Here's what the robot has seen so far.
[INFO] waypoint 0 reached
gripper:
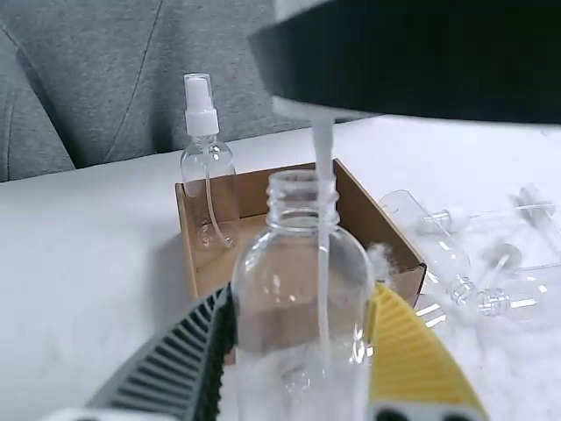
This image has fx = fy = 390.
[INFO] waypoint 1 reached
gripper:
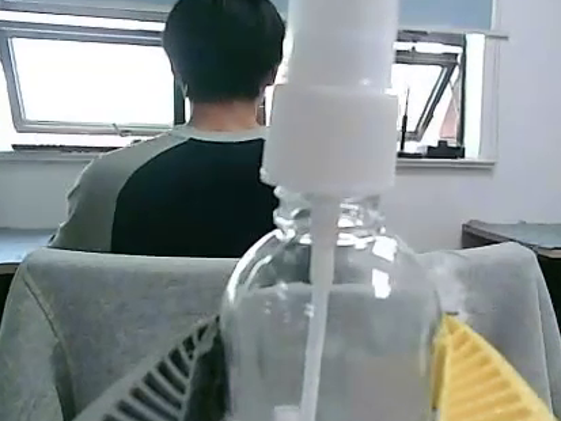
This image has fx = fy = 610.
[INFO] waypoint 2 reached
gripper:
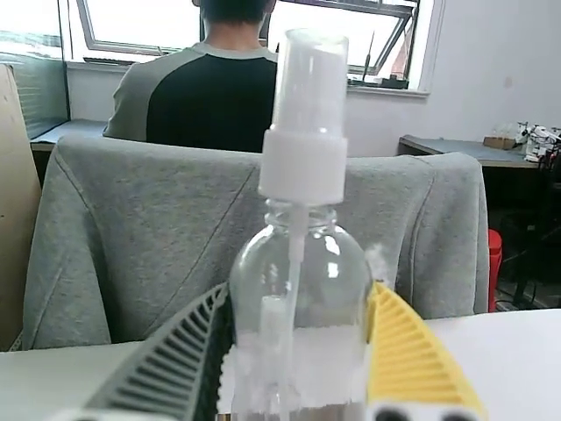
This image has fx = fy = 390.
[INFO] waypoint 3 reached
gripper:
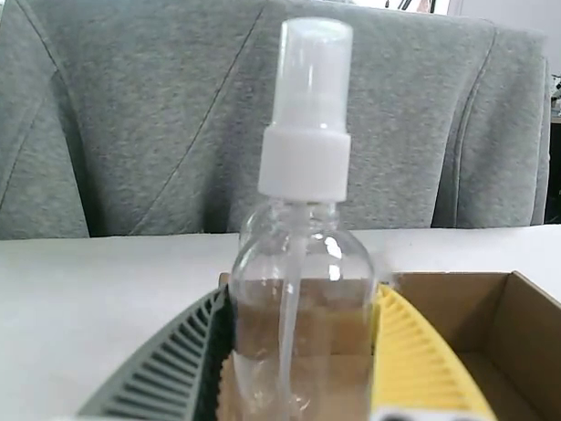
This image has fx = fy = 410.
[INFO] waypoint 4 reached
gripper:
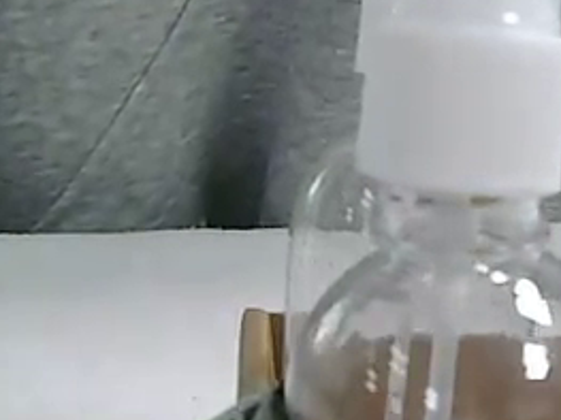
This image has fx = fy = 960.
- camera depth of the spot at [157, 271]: 0.371 m.
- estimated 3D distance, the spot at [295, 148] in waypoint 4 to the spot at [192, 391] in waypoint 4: 0.145 m.
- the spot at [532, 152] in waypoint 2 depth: 2.016 m.
